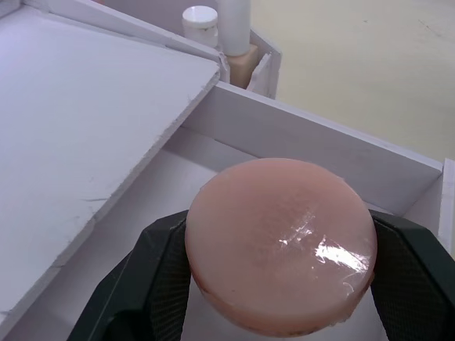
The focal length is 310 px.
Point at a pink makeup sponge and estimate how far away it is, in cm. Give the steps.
Pixel: (280, 242)
Edges: (185, 247), (377, 247)
Size in the image = 377 - 185 = 192 px
Actual size ~ 5.2 cm
Distance = focal length * actual size / size in the image = 310 * 5.2 / 192 = 8.4 cm
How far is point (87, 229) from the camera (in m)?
0.10
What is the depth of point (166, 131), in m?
0.13
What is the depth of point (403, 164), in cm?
13.9
